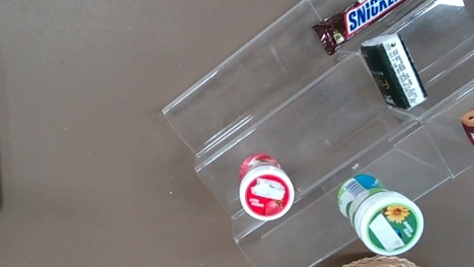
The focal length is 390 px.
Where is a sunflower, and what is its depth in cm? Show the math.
Location: (396, 214)
Opposite edges: (384, 214), (409, 214)
Size in the image = 409 - 384 = 25 px
Physical size ≈ 2.2 cm
Distance = focal length × physical size / size in the image = 390 × 2.2 / 25 = 34.3 cm
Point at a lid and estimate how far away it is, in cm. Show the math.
Location: (265, 187)
Opposite edges: (239, 192), (294, 192)
Size in the image = 294 - 239 = 55 px
Physical size ≈ 5.5 cm
Distance = focal length × physical size / size in the image = 390 × 5.5 / 55 = 39.0 cm
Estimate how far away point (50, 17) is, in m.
0.515
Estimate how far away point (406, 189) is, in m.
0.415
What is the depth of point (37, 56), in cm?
52.8
